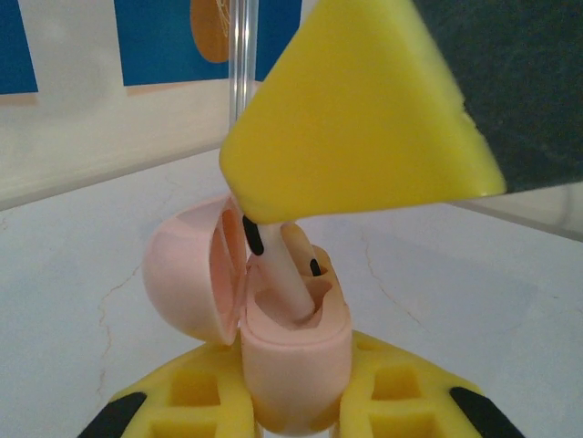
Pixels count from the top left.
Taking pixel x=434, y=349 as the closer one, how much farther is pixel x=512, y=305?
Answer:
The depth of pixel x=512, y=305 exceeds that of pixel x=434, y=349 by 0.063 metres.
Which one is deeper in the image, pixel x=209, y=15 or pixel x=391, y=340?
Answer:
Of pixel x=391, y=340 and pixel x=209, y=15, the one sitting further away is pixel x=209, y=15.
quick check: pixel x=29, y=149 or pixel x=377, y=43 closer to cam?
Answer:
Measured from the camera, the closer of pixel x=29, y=149 and pixel x=377, y=43 is pixel x=377, y=43.
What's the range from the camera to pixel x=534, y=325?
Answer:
The distance between the lens and pixel x=534, y=325 is 0.337 metres.
